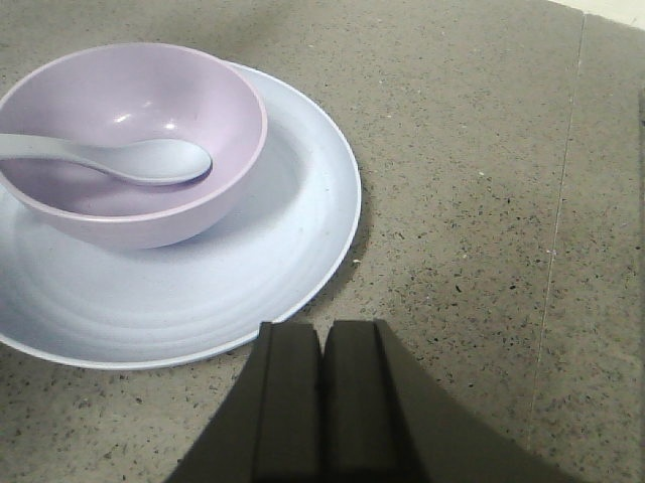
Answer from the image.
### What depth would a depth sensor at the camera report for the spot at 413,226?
30.8 centimetres

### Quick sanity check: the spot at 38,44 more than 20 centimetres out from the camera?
yep

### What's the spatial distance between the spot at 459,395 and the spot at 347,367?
17.0 centimetres

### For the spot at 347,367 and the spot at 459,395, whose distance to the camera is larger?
the spot at 459,395

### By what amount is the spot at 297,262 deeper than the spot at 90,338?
4.0 centimetres

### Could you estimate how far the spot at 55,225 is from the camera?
22.4 centimetres

